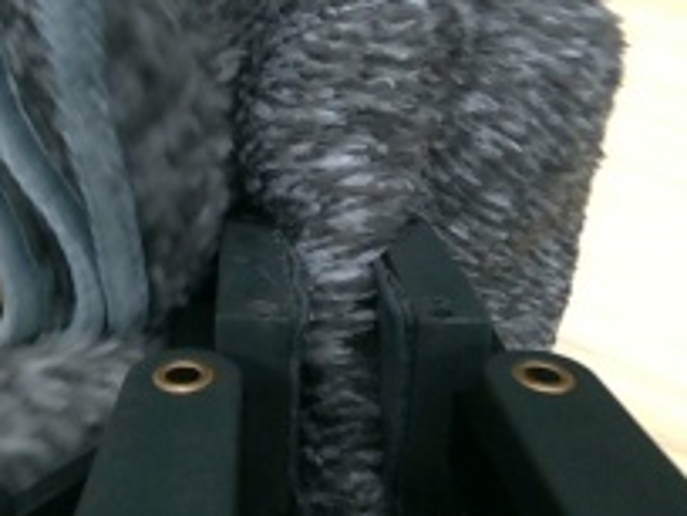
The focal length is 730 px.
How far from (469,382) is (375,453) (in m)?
0.016

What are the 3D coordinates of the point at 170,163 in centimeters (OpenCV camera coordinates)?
(-2.2, -1.2, 9.0)

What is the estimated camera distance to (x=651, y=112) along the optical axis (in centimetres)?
21.6

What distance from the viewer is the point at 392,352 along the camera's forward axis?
0.083 m

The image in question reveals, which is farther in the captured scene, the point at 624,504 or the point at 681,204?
the point at 681,204

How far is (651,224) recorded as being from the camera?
20.4 centimetres

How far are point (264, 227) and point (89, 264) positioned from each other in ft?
0.078

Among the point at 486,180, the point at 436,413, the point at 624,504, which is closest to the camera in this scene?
the point at 624,504

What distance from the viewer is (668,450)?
0.601ft

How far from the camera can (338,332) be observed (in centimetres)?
8.9

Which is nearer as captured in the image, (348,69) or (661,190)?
(348,69)

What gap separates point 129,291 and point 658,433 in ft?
0.461

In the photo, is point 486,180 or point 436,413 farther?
point 486,180

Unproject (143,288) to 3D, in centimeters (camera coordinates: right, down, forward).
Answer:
(-2.6, 0.4, 9.4)

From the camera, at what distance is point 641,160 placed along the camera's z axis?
0.211 meters

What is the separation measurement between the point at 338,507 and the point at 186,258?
3.6 cm

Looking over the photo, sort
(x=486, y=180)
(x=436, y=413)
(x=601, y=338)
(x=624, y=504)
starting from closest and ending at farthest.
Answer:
(x=624, y=504) → (x=436, y=413) → (x=486, y=180) → (x=601, y=338)

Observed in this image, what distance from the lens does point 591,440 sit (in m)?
0.065

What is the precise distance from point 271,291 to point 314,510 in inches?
1.09

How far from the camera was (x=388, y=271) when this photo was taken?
88mm

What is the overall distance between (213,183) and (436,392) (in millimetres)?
38

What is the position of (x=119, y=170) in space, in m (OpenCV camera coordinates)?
(-0.028, -0.011, 0.088)

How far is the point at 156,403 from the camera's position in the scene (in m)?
0.065
